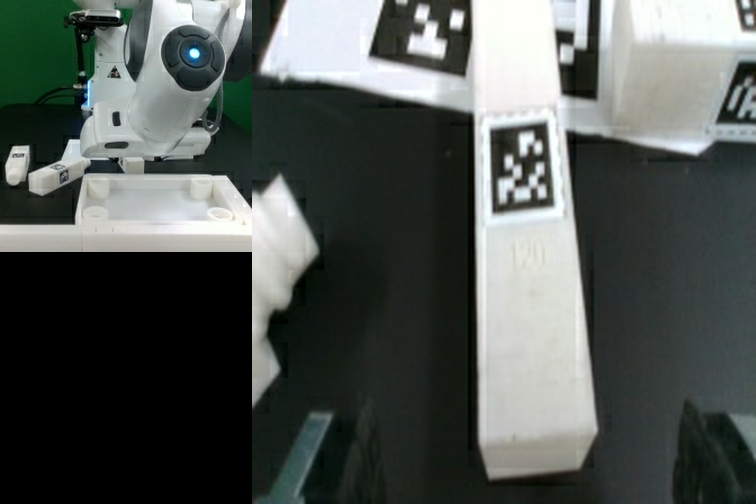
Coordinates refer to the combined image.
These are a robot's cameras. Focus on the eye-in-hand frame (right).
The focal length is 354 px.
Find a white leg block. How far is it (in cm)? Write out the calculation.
Location: (532, 271)
Edges: (475, 240), (574, 238)
Span in the image = √((574 − 475)² + (240 − 238)²) = 99 px
Real span ≈ 3.0 cm
Distance = focal length × real span / span in the image = 354 × 3.0 / 99 = 10.7 cm
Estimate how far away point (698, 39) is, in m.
0.125
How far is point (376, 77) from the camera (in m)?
0.166
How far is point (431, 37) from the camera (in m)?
0.173
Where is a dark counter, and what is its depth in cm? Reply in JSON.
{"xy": [388, 338], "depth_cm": 13.0}
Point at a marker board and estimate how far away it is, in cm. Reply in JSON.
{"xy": [433, 34], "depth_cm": 17.3}
